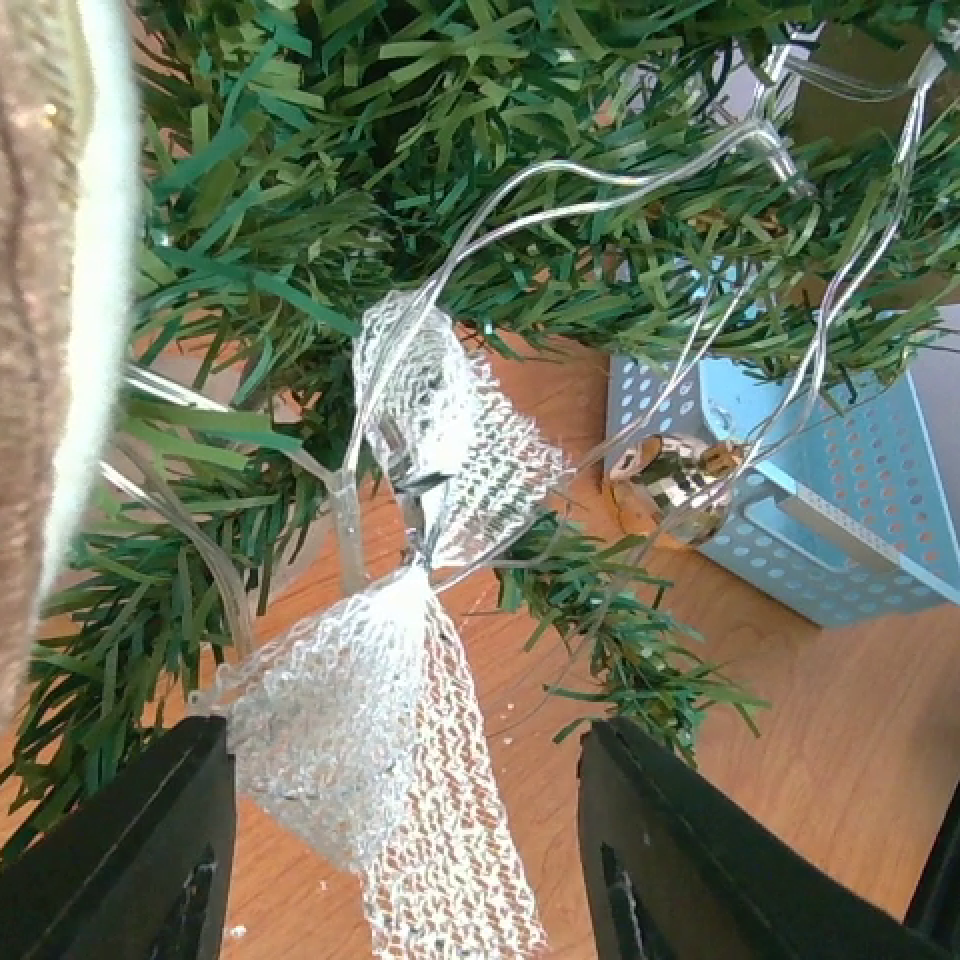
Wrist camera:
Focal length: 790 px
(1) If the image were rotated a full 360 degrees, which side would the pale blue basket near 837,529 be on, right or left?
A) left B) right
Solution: B) right
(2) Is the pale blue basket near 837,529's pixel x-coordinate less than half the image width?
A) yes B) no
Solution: B) no
